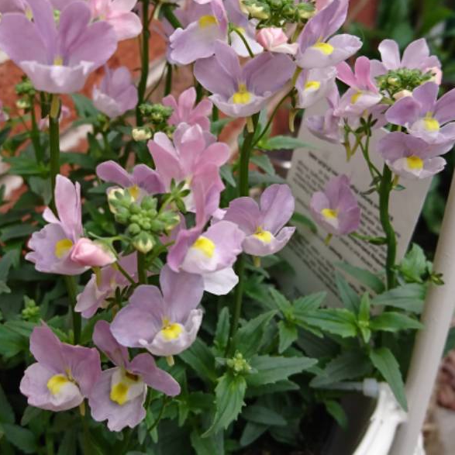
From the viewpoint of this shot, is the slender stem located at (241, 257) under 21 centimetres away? no
